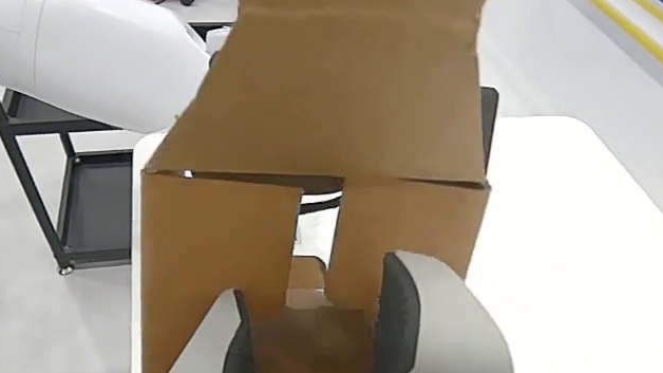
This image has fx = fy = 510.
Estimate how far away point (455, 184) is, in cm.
12.3
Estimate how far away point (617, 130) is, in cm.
178.5
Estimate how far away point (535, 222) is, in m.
0.562
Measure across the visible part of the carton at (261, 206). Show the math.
Real span ~ 8.3 cm
Opposite edges: (143, 192), (476, 234)
Span in pixels = sqrt((476 - 143)**2 + (234 - 192)**2) = 336 px
